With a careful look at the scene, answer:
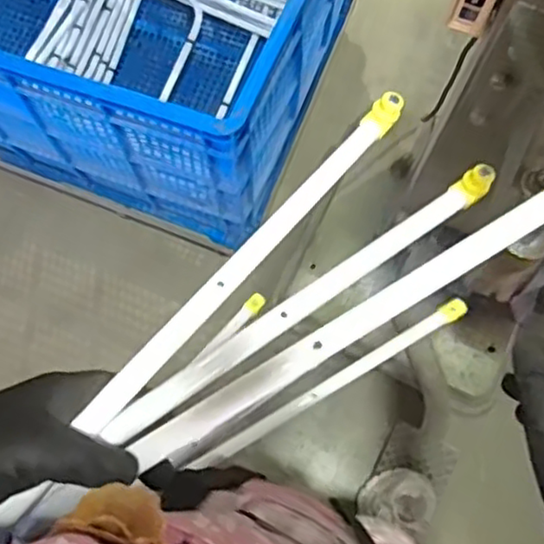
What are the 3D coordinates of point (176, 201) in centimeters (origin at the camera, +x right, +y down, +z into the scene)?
(-19.1, -14.0, 130.9)

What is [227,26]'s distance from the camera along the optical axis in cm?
148.1

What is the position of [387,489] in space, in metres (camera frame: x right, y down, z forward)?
(0.208, 0.394, 1.303)

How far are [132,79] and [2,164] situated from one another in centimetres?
36.6

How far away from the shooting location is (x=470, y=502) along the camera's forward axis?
130.5 cm

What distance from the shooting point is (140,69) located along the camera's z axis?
61.83 inches

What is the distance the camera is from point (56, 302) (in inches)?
58.16

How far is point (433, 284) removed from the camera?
0.40m

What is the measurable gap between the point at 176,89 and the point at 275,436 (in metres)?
0.77

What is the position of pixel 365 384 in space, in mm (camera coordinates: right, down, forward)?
(188, 224, 1422)

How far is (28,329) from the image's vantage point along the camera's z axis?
1.49 meters

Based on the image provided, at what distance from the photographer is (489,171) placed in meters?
0.52

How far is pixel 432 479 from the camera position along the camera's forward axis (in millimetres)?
1342

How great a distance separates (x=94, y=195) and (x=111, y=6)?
45.2cm

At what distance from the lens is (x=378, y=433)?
1.43 meters
